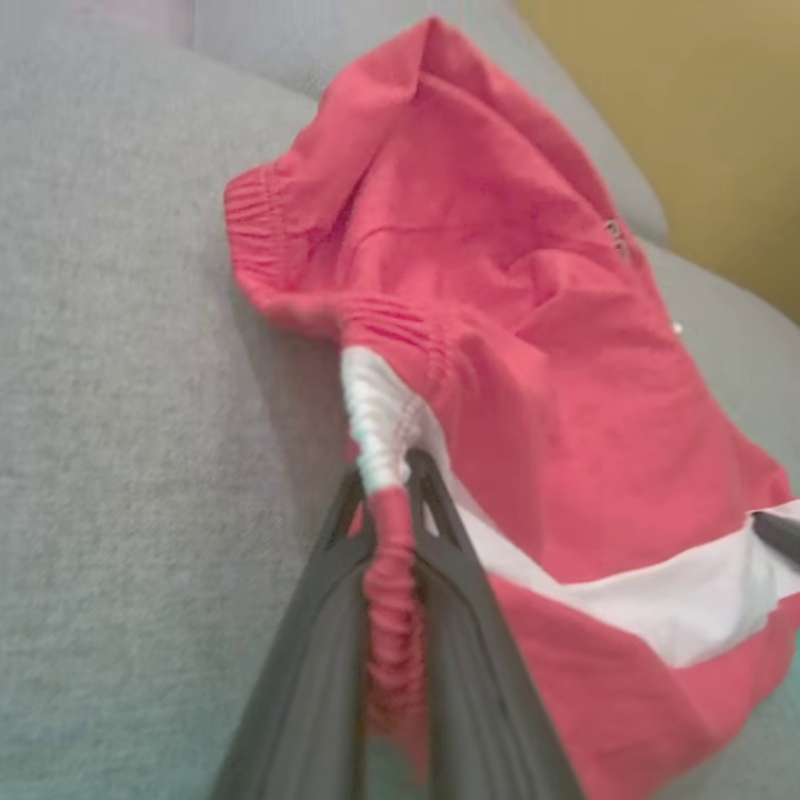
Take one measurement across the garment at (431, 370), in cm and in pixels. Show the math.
Real span ≈ 20.0 cm
Edge pixels: (284, 156), (699, 759)
Span in the image = √((699 - 284)² + (759 - 156)²) = 732 px
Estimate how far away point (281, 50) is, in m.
0.474
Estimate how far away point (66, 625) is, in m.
0.105
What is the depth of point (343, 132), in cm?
16.9
